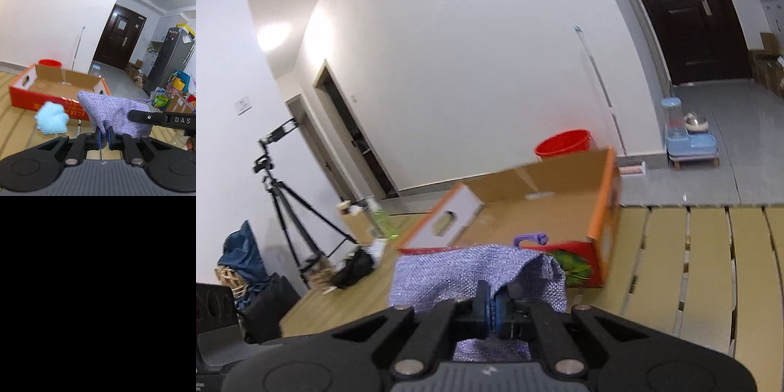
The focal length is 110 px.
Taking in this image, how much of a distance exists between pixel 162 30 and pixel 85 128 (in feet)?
12.080

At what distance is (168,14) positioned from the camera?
2.273 metres

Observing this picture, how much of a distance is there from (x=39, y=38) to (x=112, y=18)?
2.742 metres

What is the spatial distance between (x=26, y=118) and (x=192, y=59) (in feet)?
9.261

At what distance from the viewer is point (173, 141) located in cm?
34.1

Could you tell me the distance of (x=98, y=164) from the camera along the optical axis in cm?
6.0

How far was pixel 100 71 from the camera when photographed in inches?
113.79

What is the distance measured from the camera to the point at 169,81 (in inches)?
76.92

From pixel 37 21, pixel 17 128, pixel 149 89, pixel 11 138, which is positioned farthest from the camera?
pixel 149 89

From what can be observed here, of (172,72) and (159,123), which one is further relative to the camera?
(172,72)

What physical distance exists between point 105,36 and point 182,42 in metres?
2.379

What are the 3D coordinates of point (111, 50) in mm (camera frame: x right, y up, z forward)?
(439, 1582, 3513)

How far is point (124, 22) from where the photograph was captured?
3.015 meters

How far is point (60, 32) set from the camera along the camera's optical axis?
4.106 ft

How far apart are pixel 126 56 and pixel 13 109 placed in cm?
381.5

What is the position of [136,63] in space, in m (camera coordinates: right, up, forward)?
(1.301, 1.191, 3.613)

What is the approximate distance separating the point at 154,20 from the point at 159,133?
161.44 inches

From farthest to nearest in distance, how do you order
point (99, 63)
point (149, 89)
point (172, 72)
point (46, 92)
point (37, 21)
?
point (99, 63), point (149, 89), point (172, 72), point (37, 21), point (46, 92)

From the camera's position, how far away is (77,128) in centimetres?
31.3

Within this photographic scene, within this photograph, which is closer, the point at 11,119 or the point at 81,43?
the point at 11,119

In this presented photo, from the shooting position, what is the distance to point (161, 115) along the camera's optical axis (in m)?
0.124

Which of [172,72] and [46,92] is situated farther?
[172,72]

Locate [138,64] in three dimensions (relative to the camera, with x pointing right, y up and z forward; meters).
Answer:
(1.365, 1.152, 3.578)
